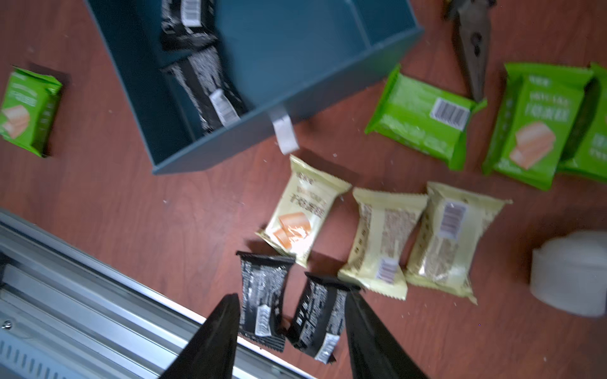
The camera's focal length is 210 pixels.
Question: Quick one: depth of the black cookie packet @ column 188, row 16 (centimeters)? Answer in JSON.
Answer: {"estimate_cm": 18.1}

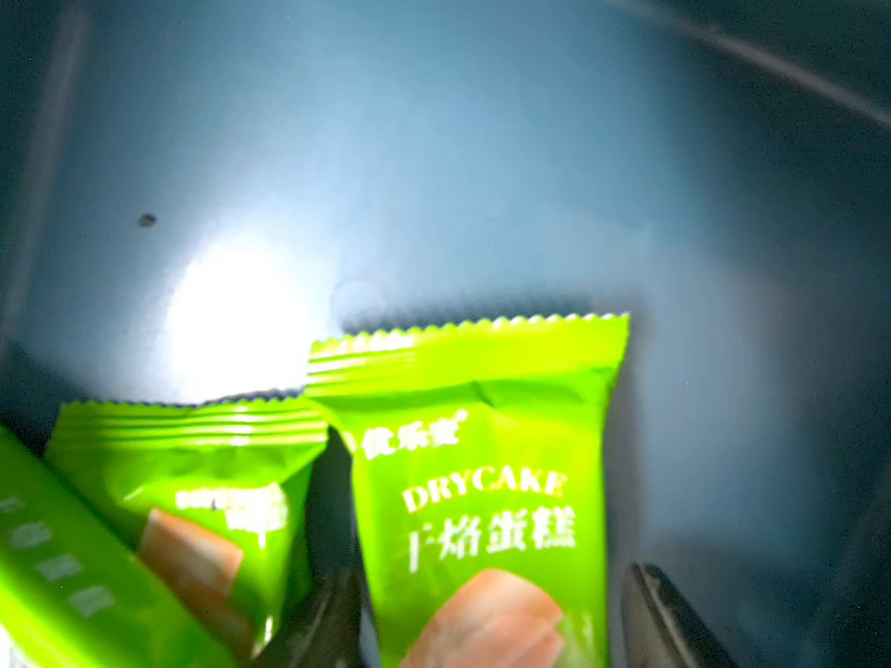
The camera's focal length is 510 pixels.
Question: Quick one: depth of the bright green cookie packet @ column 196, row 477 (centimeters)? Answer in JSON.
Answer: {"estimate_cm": 9.6}

